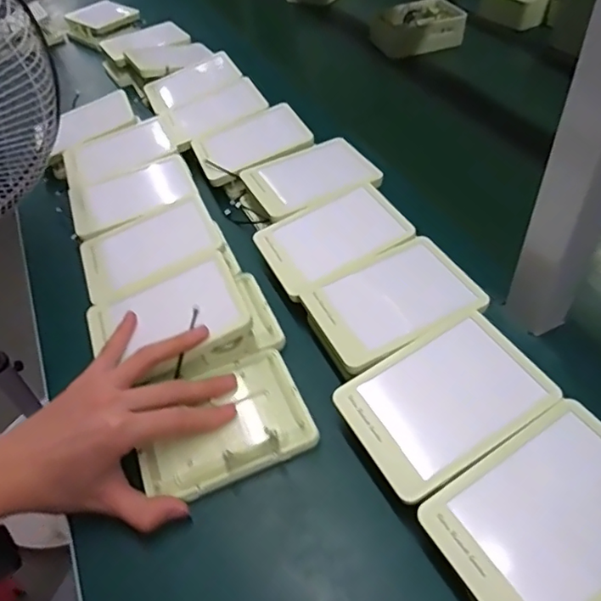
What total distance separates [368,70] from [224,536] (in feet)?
2.748

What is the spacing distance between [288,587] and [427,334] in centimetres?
20.8

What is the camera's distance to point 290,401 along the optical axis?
424 millimetres

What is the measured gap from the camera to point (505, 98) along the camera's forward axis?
80.3cm

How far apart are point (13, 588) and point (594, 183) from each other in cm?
109.4

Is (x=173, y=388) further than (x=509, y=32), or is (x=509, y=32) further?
(x=509, y=32)

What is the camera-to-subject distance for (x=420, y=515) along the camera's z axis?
33.8 cm

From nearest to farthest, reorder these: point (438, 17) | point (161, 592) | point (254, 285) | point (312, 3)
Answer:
point (161, 592), point (254, 285), point (438, 17), point (312, 3)

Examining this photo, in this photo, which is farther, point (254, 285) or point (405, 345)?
point (254, 285)

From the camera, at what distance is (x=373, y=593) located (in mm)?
338

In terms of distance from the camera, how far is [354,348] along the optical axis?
42.8 cm

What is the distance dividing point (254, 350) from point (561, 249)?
0.262 metres

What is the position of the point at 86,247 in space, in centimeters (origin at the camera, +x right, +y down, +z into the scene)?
(-22.4, -5.5, 55.2)

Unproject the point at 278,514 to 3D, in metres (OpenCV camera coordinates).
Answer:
(-0.016, 0.157, 0.387)

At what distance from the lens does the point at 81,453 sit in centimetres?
36.1

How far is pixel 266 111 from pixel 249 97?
0.240 ft

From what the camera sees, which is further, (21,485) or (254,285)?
(254,285)

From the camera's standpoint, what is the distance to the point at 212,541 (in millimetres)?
377

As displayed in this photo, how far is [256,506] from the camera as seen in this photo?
0.391m

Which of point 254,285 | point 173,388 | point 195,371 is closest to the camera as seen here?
point 173,388

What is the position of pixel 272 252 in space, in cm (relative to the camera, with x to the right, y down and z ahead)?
(-2.8, -4.7, 52.3)

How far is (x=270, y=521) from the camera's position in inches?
15.10

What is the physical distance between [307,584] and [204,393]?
15.9 centimetres
